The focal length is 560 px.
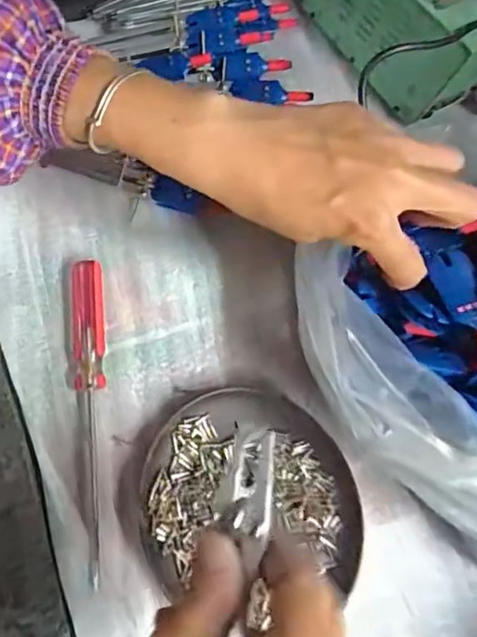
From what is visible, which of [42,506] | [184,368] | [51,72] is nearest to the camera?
[51,72]

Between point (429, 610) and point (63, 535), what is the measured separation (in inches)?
7.75

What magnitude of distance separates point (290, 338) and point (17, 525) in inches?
7.63

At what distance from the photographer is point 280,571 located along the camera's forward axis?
0.247 metres

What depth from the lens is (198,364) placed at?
14.92 inches

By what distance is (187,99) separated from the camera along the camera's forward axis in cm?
25.9

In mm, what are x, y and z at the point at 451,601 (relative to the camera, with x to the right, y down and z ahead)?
(103, 137, 374)

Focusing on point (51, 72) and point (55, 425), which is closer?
point (51, 72)

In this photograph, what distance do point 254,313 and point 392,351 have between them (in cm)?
10.1

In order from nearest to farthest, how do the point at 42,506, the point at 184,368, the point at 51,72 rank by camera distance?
the point at 51,72
the point at 42,506
the point at 184,368

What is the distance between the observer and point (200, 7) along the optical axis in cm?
41.8

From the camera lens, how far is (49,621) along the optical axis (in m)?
0.322

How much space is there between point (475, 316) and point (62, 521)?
24.6 cm

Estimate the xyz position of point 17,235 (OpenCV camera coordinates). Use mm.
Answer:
(-154, -56, 366)

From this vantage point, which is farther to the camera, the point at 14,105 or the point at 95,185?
the point at 95,185

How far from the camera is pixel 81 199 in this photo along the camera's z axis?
38.5cm

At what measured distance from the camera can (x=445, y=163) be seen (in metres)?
0.289

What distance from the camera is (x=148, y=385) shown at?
14.66 inches

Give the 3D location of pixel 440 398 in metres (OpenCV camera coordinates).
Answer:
(0.090, 0.031, 0.306)

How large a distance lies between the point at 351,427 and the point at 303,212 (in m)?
0.116

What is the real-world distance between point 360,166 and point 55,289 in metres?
0.213

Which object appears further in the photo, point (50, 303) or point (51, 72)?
point (50, 303)

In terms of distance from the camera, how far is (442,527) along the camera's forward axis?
38.3 cm
